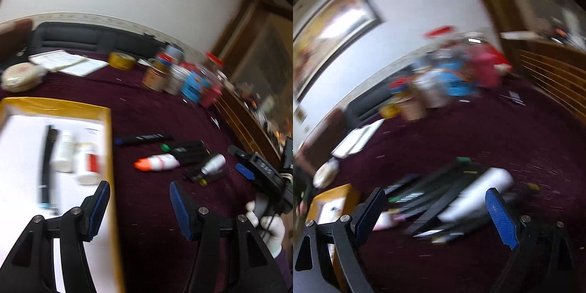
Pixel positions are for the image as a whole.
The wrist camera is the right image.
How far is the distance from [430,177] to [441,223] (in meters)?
0.082

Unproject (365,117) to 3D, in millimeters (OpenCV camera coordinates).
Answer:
(-880, -352, 1460)

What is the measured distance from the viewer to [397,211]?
197mm

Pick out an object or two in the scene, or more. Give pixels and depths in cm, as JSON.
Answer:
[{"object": "loose black markers", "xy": [433, 196], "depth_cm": 19.7}, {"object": "white bottle", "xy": [475, 194], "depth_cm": 16.4}]

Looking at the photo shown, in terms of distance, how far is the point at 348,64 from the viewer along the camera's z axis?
125.4 centimetres

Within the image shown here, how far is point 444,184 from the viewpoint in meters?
0.206

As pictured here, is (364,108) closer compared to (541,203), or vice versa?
(541,203)

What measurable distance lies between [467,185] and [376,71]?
5.793 ft

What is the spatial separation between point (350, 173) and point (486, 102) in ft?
1.512

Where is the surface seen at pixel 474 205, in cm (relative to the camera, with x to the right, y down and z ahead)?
(4.5, 7.3, 16.0)

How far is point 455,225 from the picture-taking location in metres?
0.153

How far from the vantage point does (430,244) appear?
0.510 ft

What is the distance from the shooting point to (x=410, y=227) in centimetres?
17.1

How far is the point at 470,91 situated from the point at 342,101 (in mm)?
1952

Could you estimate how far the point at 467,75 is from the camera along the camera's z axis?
33.5 centimetres

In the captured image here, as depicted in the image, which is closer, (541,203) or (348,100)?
(541,203)

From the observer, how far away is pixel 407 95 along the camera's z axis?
1.245ft

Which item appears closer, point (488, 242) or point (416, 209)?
point (488, 242)
